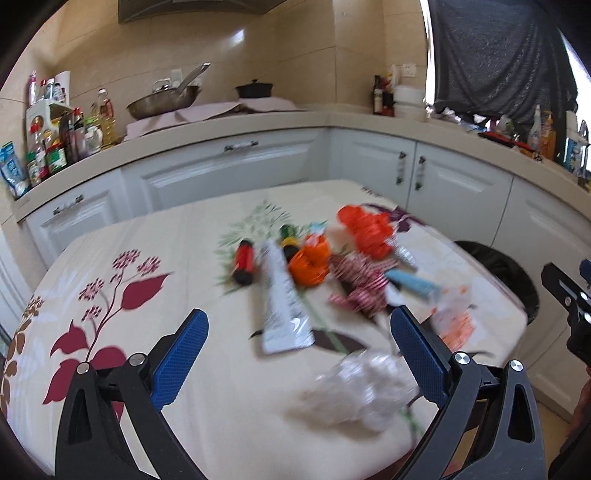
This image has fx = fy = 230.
Estimate depth: the orange bag at (310,260). Answer in centimeters.
23.9
How far is the table at (148,259) from me, looking through this camera? Answer in centimeters.
29.0
Does this frame include the tablecloth?
yep
